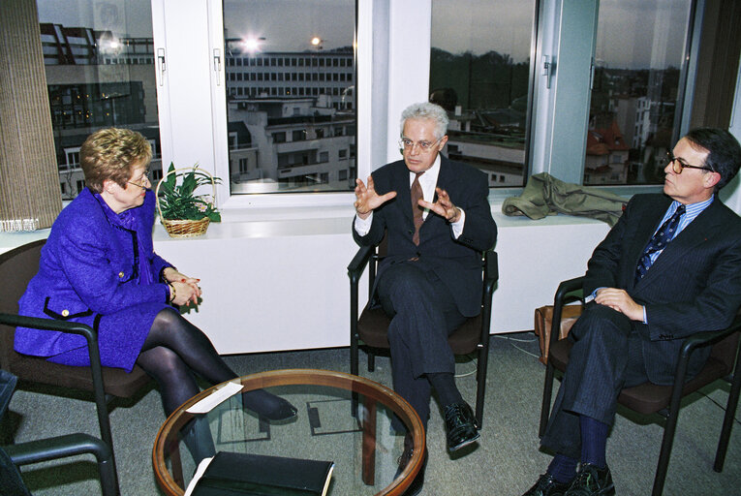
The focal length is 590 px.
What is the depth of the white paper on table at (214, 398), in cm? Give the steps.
Edges: (192, 414), (240, 383)
Actual size: about 18.2 cm
Apparent size = sqrt((240 - 192)^2 + (414 - 383)^2) = 57 px
Distance from the camera = focal length * actual size / apparent size = 590 * 18.2 / 57 = 188.4 cm
